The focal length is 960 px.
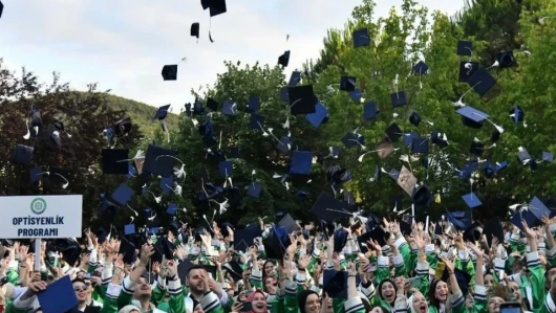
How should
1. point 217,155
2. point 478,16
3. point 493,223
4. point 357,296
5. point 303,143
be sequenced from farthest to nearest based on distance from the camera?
point 478,16 → point 303,143 → point 217,155 → point 493,223 → point 357,296

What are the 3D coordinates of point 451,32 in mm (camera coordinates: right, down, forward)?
(5791, -4129, 32117)

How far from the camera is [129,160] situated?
47.2 feet

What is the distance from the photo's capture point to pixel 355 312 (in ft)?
21.8

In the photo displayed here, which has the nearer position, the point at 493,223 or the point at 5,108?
the point at 493,223

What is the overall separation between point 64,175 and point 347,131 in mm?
8561

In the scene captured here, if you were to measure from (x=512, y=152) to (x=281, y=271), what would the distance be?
20.7 meters

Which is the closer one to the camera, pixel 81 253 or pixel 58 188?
pixel 81 253

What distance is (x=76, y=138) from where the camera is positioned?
95.6 feet

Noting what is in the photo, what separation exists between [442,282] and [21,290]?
10.3ft

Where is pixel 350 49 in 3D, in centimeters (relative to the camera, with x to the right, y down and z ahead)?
(253, -371, 3349)

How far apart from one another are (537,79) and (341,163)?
21.3 feet

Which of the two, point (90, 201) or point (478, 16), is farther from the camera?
point (478, 16)

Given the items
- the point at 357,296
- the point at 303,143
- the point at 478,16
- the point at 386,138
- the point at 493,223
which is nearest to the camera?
the point at 357,296

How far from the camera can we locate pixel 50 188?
27625 mm

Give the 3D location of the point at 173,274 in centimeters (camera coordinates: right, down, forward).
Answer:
(-78, 89, 725)

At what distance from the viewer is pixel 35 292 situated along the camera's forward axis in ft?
19.1

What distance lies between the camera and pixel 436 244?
49.3 ft

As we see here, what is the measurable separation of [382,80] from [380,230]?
18242 millimetres

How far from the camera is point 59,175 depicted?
27734 millimetres

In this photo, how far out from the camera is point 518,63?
30.7 meters

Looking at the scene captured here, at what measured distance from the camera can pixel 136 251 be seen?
12.1 metres

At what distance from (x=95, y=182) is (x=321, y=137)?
8.73m
